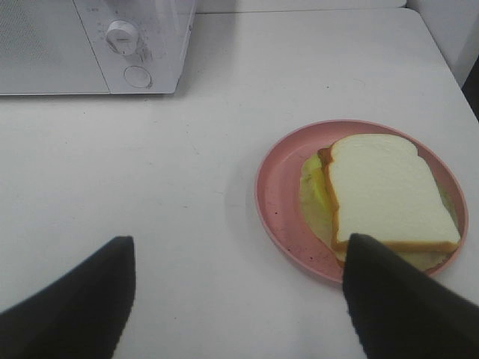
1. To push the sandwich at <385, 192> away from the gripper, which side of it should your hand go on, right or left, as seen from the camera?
left
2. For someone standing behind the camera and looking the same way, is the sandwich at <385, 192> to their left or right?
right
